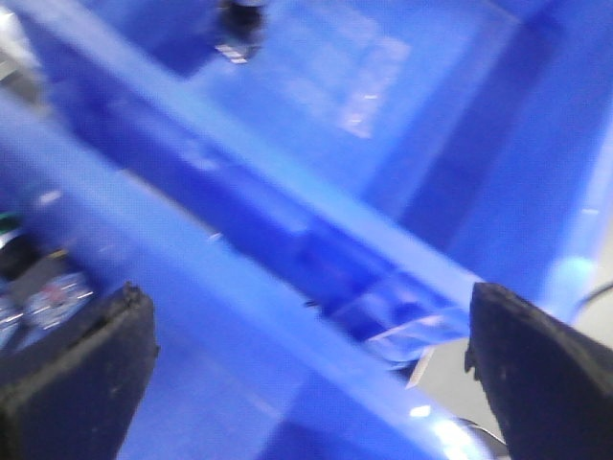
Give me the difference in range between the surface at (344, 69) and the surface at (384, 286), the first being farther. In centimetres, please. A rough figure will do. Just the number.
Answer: 21
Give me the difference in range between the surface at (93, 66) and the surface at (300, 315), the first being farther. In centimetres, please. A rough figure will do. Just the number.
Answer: 4
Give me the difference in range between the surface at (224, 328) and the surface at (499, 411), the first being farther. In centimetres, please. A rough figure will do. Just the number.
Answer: 12
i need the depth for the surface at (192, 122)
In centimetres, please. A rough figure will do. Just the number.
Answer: 20
